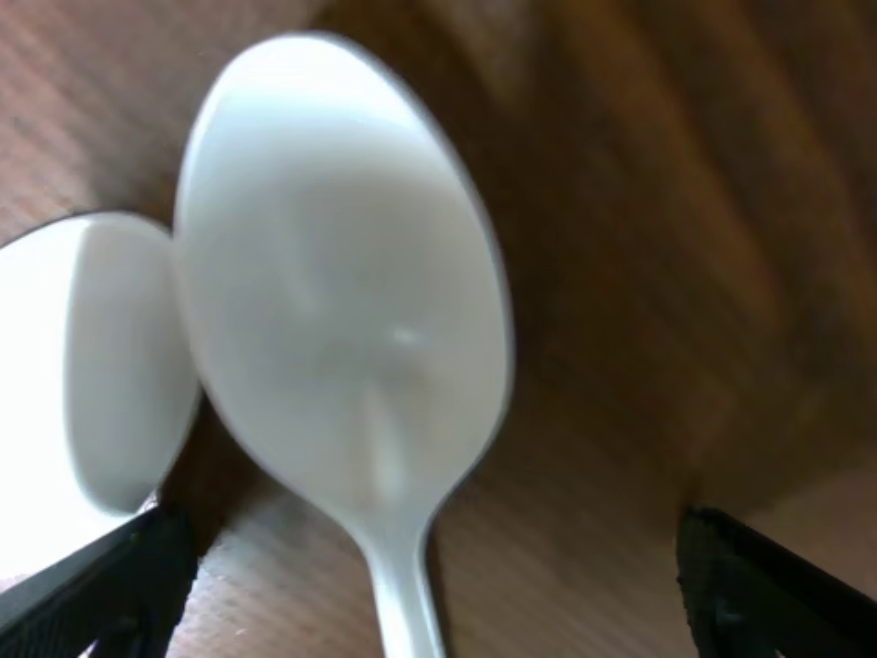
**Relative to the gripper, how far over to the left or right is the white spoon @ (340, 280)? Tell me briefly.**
Estimate: 0.4 in left.

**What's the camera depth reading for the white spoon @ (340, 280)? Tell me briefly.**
Estimated at 2.7 in.

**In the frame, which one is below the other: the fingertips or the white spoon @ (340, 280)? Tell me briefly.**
In the frame, the fingertips are below the white spoon @ (340, 280).

